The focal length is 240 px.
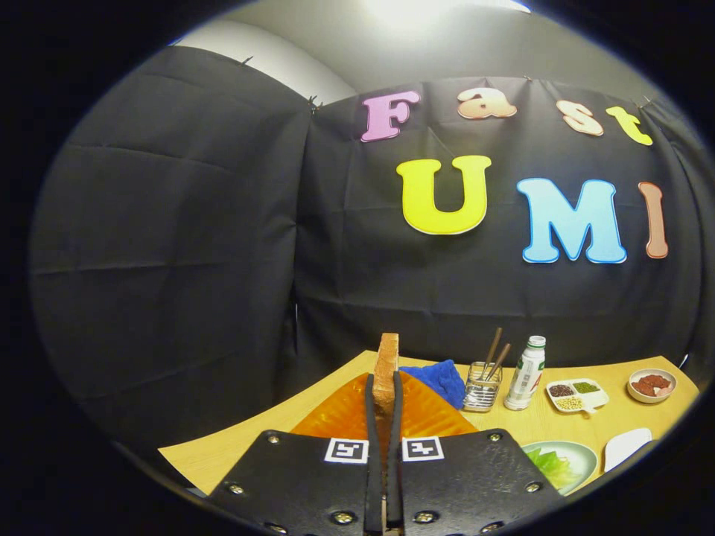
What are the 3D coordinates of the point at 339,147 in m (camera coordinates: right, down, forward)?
(-0.089, -0.583, 0.916)

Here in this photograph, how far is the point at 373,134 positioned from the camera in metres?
0.847

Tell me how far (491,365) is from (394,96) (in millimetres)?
1189

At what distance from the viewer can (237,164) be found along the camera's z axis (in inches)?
29.68

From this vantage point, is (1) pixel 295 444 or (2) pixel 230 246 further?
(2) pixel 230 246

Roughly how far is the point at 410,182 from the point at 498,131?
0.389 metres

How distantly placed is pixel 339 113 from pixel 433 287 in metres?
0.998

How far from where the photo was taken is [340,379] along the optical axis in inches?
23.41

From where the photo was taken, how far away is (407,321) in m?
0.750

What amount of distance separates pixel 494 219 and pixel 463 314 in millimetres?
340

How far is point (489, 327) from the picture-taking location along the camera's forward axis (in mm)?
618

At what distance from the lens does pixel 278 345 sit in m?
0.929

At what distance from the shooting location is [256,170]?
82.3 centimetres

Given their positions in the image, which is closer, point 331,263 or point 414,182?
point 414,182

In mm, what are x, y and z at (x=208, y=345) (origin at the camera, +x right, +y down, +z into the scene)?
(-520, 293, 684)

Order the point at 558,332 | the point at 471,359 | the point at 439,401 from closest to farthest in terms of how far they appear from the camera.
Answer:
the point at 439,401, the point at 558,332, the point at 471,359

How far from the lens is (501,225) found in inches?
24.03
